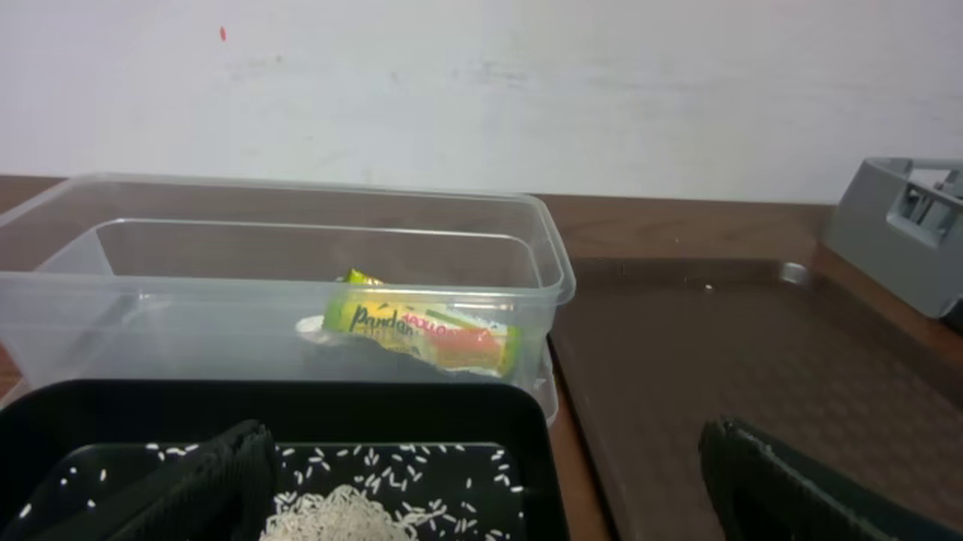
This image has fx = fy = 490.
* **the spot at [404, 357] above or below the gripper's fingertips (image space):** Above
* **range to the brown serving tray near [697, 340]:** 39 centimeters
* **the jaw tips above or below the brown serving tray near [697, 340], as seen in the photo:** Below
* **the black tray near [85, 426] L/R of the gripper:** Left
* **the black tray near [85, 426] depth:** 26 centimeters
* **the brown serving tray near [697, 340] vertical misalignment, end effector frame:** Down 15 centimeters
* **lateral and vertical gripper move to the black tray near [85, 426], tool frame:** Left 21 centimeters, down 12 centimeters
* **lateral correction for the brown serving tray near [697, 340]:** Right 17 centimeters
